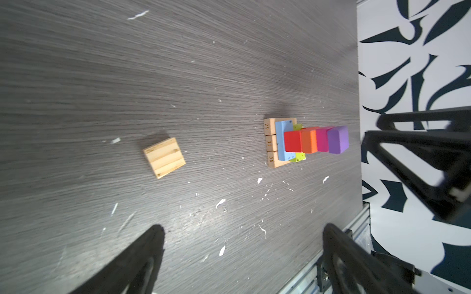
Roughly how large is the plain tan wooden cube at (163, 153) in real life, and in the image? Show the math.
Real span ≈ 3.0 cm
Opposite edges: (158, 143), (172, 171)
Span in pixels = √((172 - 158)² + (171 - 143)²) = 31 px
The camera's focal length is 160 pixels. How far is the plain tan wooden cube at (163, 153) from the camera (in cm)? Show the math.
Depth = focal length × real span / span in pixels = 160 × 3.0 / 31 = 15.5 cm
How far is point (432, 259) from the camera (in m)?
0.52
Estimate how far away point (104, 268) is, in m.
0.06
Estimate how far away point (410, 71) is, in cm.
53.3
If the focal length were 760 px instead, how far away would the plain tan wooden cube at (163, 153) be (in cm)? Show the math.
Depth = focal length × real span / span in pixels = 760 × 3.0 / 31 = 73.5 cm
